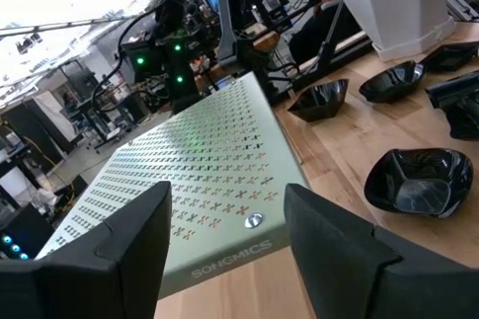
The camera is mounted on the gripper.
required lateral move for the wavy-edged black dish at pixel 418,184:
right
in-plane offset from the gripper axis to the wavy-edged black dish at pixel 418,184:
0.187 m to the right and 0.081 m down
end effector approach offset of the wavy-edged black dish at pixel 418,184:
0.167 m
